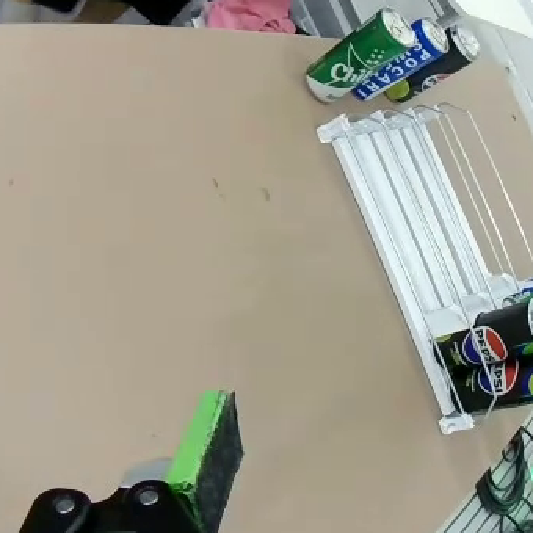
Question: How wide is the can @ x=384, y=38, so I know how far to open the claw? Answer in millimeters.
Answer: 45 mm

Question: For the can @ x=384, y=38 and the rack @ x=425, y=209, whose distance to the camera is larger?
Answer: the rack

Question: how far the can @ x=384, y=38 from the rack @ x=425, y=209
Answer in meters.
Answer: 0.245 m

